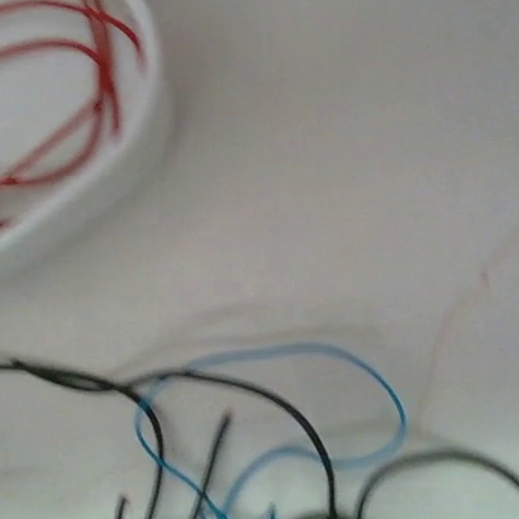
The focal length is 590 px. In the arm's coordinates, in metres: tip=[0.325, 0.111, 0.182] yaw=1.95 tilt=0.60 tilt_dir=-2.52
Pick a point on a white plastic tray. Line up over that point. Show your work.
White plastic tray: at (5, 113)
Going straight down, the gripper lands at: (307, 394)
Error right in the image ≈ -0.147 m
Error up in the image ≈ 0.132 m
Image right, in the arm's axes = (cos(yaw), sin(yaw)) = (cos(1.95), sin(1.95)) = (-0.370, 0.929)
Image up, in the arm's axes = (-sin(yaw), cos(yaw)) = (-0.929, -0.370)
Move = error right × image right + error up × image up = -0.147 × (-0.370, 0.929) + 0.132 × (-0.929, -0.370) = (-0.068, -0.185) m
Goal = tip + move = (0.325, 0.111) + (-0.068, -0.185) = (0.257, -0.074) m
Length of the move = √((-0.068)² + (-0.185)²) = 0.197 m
Already lined up (within 0.02 m)? 0.197 ≥ 0.02, so no
